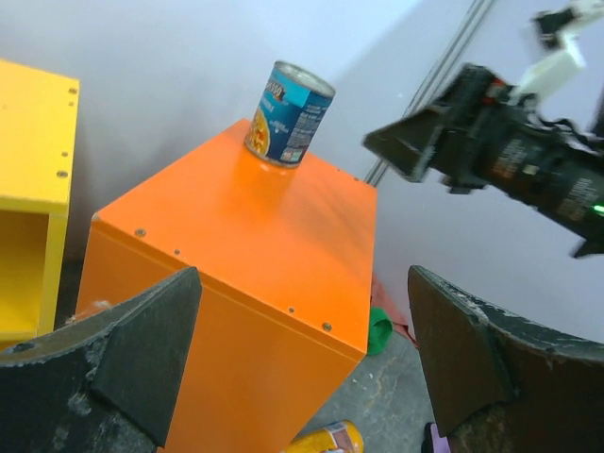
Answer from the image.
remaining gripper advance to the blue Progresso can?
A. 7.0 cm B. 14.8 cm C. 31.6 cm
C

Where is the blue Progresso can left-right relative to the gripper fingers, and how far?
Left by 0.8 cm.

